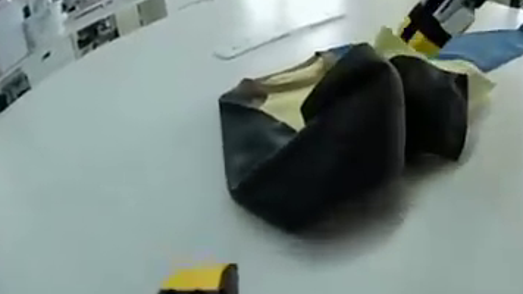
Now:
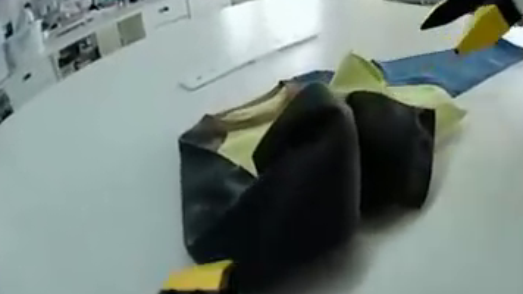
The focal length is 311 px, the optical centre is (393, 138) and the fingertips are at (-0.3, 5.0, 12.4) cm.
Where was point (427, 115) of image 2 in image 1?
[461, 81]
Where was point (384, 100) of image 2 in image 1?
[422, 64]
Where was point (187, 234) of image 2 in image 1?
[230, 181]
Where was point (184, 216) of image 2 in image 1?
[227, 167]
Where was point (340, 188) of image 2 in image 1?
[386, 134]
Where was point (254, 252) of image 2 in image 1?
[298, 194]
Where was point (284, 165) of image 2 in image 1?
[333, 113]
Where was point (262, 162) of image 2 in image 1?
[311, 111]
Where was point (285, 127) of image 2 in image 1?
[336, 80]
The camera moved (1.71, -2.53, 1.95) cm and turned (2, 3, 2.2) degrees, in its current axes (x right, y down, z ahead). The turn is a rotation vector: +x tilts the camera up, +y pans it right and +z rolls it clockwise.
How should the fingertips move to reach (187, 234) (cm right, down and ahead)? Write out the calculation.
Same point in image 1: (230, 181)
Lens distortion: too large to triangulate
Depth: about 18.1 cm
Right of the camera: about -14.9 cm
Down from the camera: about 7.0 cm
From the fingertips = (right, down, depth) - fingertips = (-14.9, 7.0, 18.1) - (-0.3, 5.0, 12.4) = (-14.6, 2.0, 5.7) cm
Would the fingertips close on that exact spot? no
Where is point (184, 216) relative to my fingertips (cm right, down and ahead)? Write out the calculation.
Same point in image 1: (227, 167)
Lens distortion: too large to triangulate
Depth: about 19.7 cm
Right of the camera: about -16.3 cm
Down from the camera: about 6.1 cm
From the fingertips = (right, down, depth) - fingertips = (-16.3, 6.1, 19.7) - (-0.3, 5.0, 12.4) = (-16.0, 1.1, 7.3) cm
Would the fingertips close on that exact spot? no
